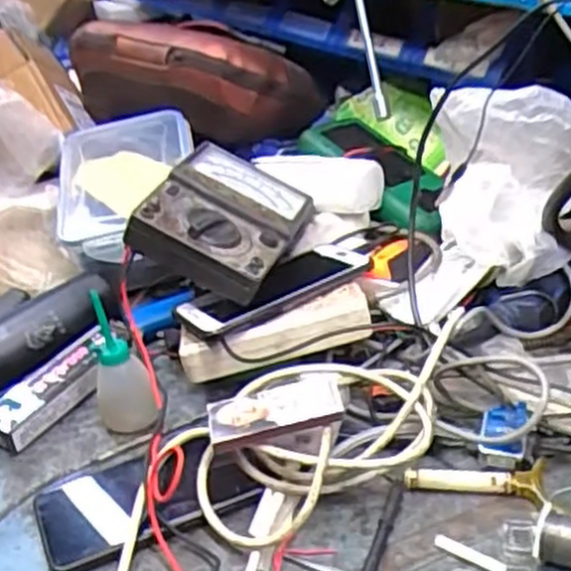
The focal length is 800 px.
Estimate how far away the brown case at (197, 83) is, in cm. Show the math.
Edges: (70, 56), (327, 106)
Actual size ≈ 27.0 cm
Size in pixels = √((327 − 70)² + (106 − 56)²) = 262 px
Depth = focal length × actual size / size in pixels = 800 × 27.0 / 262 = 82.4 cm
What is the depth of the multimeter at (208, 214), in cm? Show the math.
Edges: (156, 187), (282, 258)
Actual size ≈ 12.1 cm
Size in pixels = √((282 − 156)² + (258 − 187)²) = 145 px
Depth = focal length × actual size / size in pixels = 800 × 12.1 / 145 = 66.8 cm
